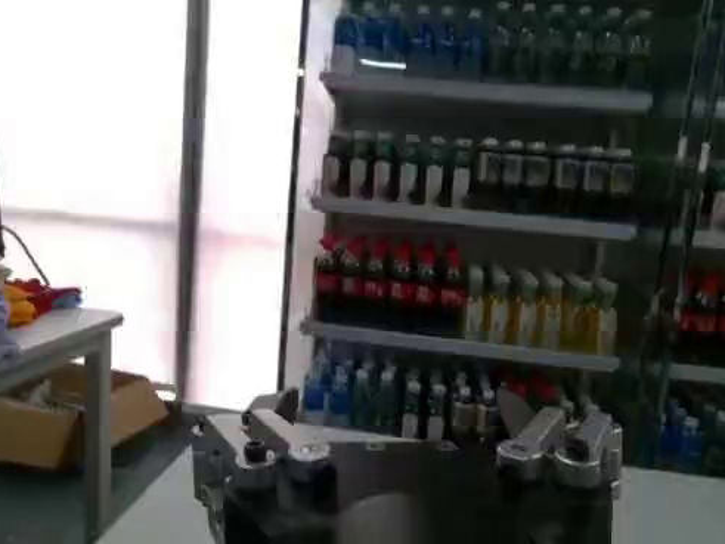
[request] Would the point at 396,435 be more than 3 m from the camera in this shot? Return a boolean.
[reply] False
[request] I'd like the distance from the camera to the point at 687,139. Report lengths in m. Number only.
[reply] 1.10
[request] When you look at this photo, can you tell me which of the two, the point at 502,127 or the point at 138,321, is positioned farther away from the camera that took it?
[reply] point at 138,321
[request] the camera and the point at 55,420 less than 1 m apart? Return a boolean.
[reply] False
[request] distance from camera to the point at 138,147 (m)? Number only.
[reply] 2.10
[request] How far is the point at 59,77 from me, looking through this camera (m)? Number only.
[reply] 2.11
